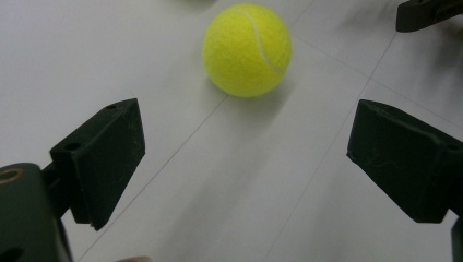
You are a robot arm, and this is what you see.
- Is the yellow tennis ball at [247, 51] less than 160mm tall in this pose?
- Yes.
